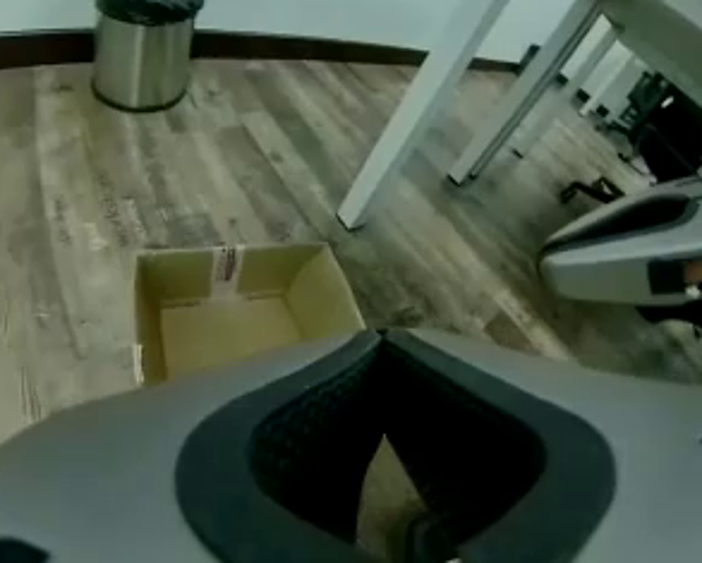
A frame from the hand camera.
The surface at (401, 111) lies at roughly 59cm from the camera.
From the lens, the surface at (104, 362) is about 50cm away.
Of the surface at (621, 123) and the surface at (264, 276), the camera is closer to the surface at (264, 276).
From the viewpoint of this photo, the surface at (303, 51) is 113cm away.
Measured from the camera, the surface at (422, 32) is 139cm away.
